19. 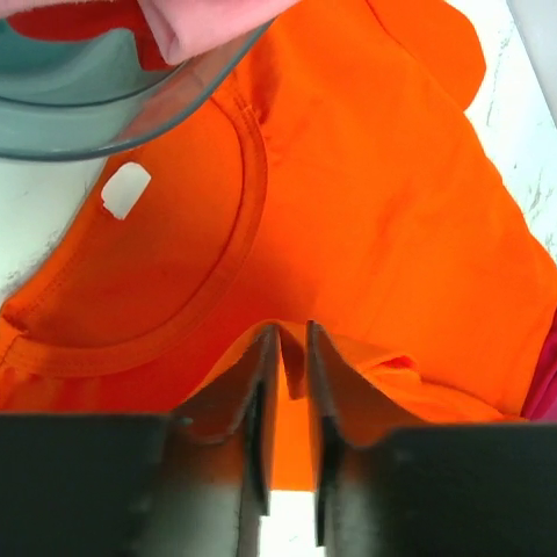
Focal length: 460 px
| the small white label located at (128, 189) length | 28 millimetres |
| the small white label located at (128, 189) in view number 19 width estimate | 16 millimetres |
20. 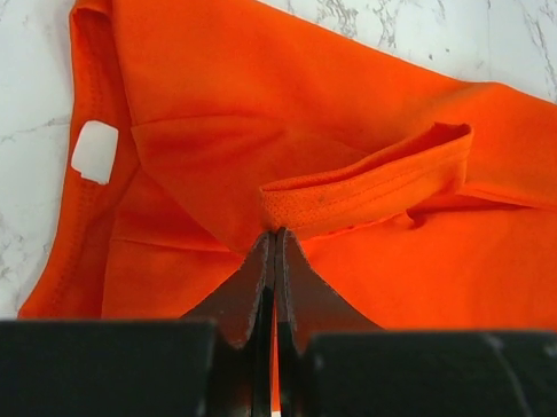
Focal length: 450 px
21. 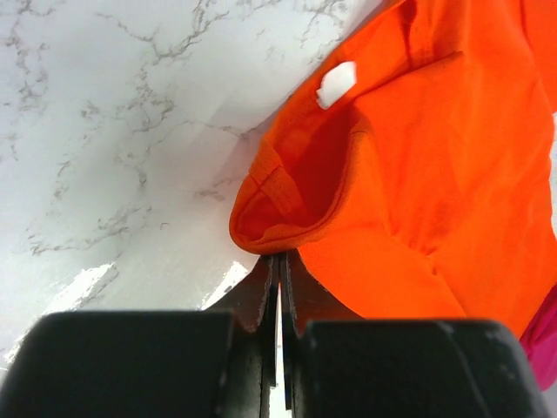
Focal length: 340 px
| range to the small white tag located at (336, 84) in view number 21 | 191 millimetres |
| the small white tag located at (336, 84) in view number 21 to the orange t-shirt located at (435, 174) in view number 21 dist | 105 millimetres |
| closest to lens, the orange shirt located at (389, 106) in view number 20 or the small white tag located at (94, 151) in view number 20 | the small white tag |
